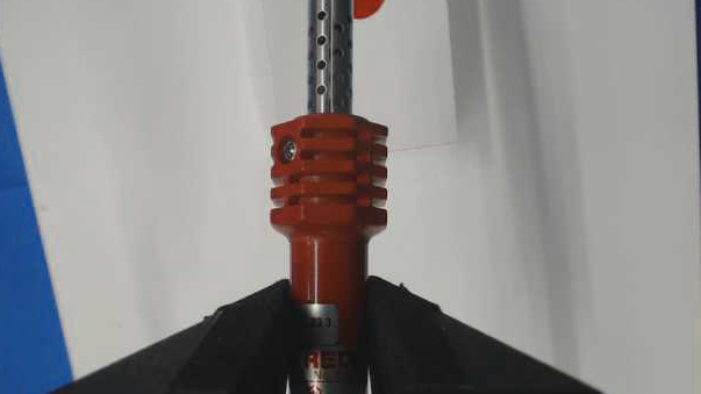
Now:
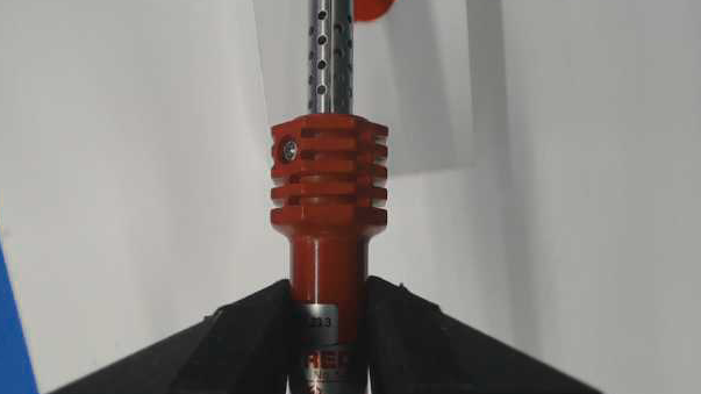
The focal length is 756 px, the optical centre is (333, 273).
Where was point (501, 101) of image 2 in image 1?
[481, 88]
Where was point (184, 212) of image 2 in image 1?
[200, 189]
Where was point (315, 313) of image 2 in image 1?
moved
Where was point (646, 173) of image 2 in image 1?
[613, 151]
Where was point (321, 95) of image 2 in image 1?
moved
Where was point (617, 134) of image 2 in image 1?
[586, 116]
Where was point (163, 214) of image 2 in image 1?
[181, 191]
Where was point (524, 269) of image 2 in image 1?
[506, 239]
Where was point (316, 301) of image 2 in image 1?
moved
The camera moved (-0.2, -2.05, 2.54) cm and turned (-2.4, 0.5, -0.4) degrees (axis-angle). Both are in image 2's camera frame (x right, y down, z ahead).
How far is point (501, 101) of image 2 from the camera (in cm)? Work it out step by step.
Match in image 1: (481, 88)
Lens distortion: small
Corrected for the turn = (481, 88) rotated by (2.4, -0.5, 0.4) degrees = (477, 55)
Disparity in y = 55 - 101 = -46 px
Pixels from centre = 55 - 273 = -218 px
Depth = (focal length · move down - pixels from centre · move ahead) / disparity = (756 · (-2.05) - (-218) · 2.54) / (-46) = (-1549.8 - (-553.72)) / (-46) = -996.08 / (-46) = 21.7 cm
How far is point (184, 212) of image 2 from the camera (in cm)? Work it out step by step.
Match in image 1: (200, 189)
Lens distortion: small
Corrected for the turn = (200, 189) rotated by (2.4, -0.5, 0.4) degrees = (193, 156)
Disparity in y = 156 - 212 = -56 px
Pixels from centre = 156 - 273 = -117 px
Depth = (focal length · move down - pixels from centre · move ahead) / disparity = (756 · (-2.05) - (-117) · 2.54) / (-56) = (-1549.8 - (-297.18)) / (-56) = -1252.62 / (-56) = 22.4 cm
